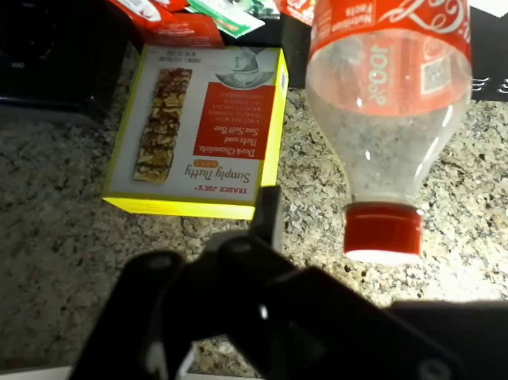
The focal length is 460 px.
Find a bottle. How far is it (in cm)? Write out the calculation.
Position in the image: (389, 63)
Edge pixels: (307, 97), (469, 97)
Span in pixels = 469 - 307 = 162 px
Real span ~ 6.6 cm
Depth = focal length * real span / span in pixels = 460 * 6.6 / 162 = 18.7 cm
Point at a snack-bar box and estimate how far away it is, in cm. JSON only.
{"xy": [196, 155], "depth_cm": 39.5}
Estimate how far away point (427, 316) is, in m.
0.092
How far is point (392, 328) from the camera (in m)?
0.078
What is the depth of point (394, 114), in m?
0.171
